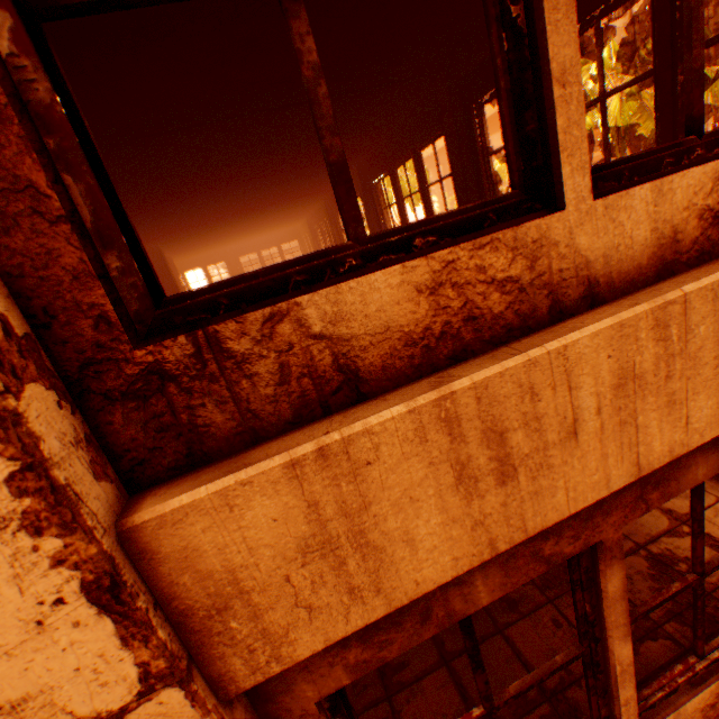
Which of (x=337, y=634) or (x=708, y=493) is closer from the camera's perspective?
(x=337, y=634)

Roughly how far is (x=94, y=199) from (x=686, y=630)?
15.0ft

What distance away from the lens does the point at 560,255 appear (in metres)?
1.23

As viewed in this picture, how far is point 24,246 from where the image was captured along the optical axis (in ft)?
2.68

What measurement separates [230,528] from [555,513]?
1.12 m

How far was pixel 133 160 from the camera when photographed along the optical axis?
5.46m

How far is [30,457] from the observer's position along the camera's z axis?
0.73m

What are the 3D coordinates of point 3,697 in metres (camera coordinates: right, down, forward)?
(-0.81, 0.77, 0.82)

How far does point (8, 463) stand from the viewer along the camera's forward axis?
73 centimetres

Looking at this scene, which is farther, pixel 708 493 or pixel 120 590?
pixel 708 493

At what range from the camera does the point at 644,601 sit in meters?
2.01

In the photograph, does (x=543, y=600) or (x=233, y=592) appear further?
(x=543, y=600)

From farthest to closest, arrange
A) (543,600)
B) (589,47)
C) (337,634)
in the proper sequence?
(589,47), (543,600), (337,634)

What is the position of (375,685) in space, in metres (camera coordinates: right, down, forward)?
(0.14, 2.82, 3.11)

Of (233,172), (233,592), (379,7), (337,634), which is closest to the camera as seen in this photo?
(233,592)

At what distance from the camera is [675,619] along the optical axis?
293 centimetres

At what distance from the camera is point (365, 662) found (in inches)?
54.3

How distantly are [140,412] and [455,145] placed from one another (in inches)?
261

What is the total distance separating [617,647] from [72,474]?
2.53m

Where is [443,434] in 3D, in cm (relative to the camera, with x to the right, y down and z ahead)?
(25, 23, 109)

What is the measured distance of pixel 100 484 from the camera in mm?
888

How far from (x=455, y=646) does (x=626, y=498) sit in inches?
100

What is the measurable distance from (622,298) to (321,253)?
3.68 feet
